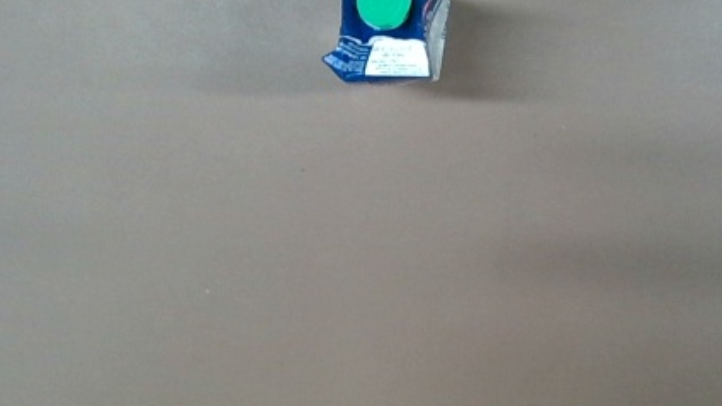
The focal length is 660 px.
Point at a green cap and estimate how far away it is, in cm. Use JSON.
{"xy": [383, 0], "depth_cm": 37.9}
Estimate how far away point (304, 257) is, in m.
0.63
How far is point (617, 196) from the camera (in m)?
0.61
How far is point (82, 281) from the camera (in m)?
0.64
